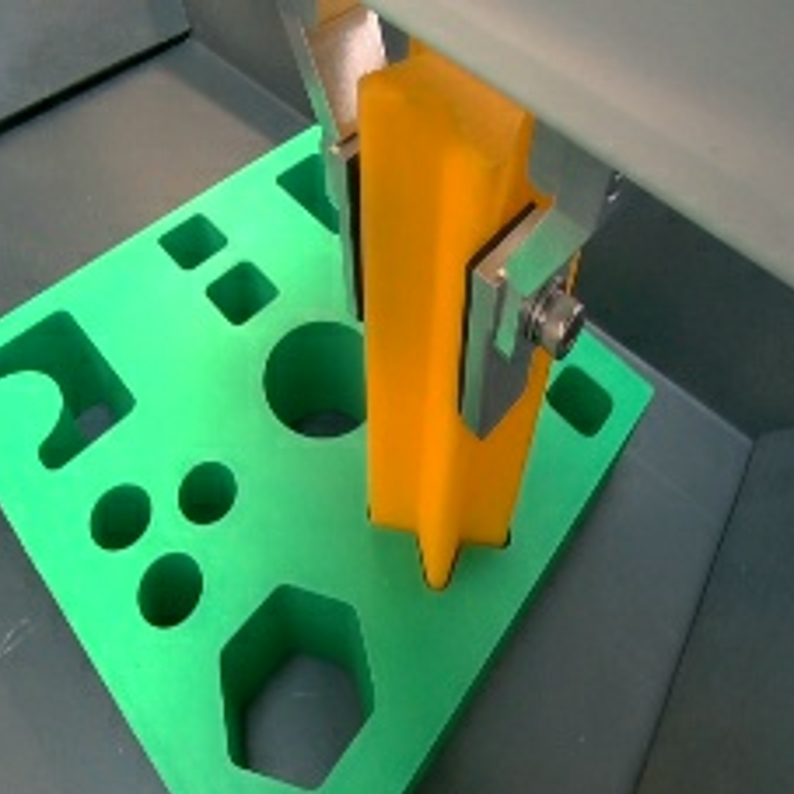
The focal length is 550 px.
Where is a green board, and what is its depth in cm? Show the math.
Pixel: (148, 428)
Edge pixels: (176, 211), (471, 691)
Size in pixels = √((471 − 176)² + (691 − 211)²) = 563 px
True size ≈ 22.8 cm
Distance = focal length × true size ÷ size in pixels = 550 × 22.8 ÷ 563 = 22.3 cm
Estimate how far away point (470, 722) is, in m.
0.226
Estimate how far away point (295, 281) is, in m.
0.265
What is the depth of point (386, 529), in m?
0.207
